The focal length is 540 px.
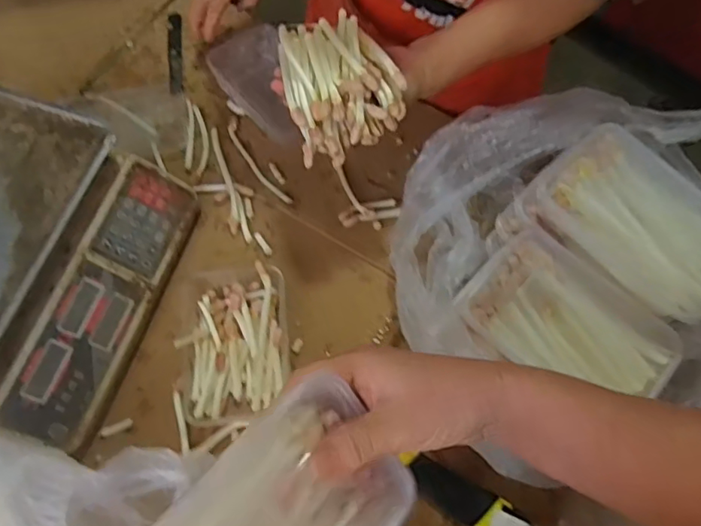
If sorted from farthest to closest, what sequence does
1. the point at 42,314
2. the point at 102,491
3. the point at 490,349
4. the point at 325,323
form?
the point at 325,323 → the point at 42,314 → the point at 490,349 → the point at 102,491

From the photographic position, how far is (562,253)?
1.662 feet

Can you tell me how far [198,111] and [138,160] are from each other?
12.0 centimetres

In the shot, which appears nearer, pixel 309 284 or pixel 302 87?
pixel 302 87

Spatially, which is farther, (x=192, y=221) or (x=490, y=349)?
(x=192, y=221)

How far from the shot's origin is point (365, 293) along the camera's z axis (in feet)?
2.10

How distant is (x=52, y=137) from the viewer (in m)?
0.57

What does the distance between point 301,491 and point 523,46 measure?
47.5 centimetres

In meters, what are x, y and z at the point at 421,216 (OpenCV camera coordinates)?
(0.080, -0.053, 0.626)

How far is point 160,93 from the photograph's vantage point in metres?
0.69

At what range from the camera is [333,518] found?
31.5cm

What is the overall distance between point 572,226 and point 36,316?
519 millimetres

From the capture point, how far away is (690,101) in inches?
63.86

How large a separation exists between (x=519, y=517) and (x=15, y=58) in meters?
0.83

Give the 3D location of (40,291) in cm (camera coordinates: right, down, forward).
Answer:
(-32.0, 3.0, 54.0)

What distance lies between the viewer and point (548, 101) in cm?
59.2

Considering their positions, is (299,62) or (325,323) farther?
(325,323)

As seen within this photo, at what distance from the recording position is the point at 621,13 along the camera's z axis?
1.56 m

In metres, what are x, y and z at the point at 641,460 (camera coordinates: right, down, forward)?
(0.169, 0.115, 0.330)

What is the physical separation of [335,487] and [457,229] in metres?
0.38

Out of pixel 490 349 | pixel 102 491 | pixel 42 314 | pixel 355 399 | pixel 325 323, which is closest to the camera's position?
pixel 355 399

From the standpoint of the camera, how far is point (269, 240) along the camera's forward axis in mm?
658

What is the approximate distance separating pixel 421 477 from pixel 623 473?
0.27m
